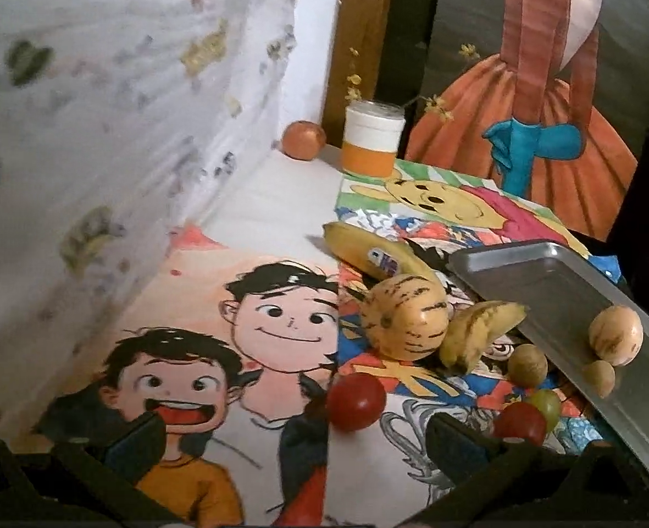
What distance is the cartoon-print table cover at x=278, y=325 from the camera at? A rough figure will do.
About 26 cm.

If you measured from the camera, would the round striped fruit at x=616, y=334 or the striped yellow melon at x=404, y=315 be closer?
The striped yellow melon.

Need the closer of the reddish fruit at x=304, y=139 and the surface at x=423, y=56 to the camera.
The reddish fruit at x=304, y=139.

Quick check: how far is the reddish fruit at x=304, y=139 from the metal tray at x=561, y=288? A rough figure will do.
About 39 cm.

